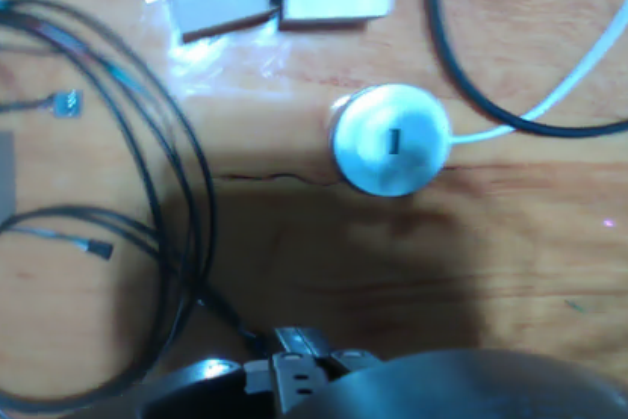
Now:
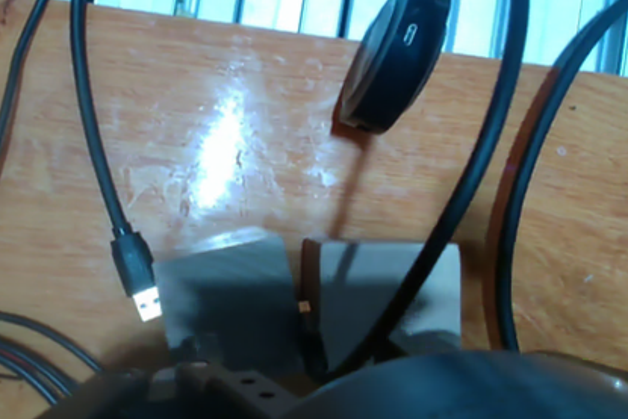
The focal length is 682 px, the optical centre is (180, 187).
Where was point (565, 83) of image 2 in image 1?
out of view
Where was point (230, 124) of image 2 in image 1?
out of view
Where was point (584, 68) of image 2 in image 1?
out of view
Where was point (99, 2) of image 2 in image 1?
out of view
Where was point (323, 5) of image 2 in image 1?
out of view
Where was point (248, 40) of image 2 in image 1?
out of view
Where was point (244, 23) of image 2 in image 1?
out of view
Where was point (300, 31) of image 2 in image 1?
out of view
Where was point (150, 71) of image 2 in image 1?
out of view
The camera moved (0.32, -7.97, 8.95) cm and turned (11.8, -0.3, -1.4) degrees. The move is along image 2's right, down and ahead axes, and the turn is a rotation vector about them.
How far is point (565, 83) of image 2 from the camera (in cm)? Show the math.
Match in image 1: out of view, so can't triangulate
Depth ≈ 27.9 cm
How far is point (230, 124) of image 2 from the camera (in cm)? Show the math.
Match in image 1: out of view, so can't triangulate
Depth ≈ 29.6 cm
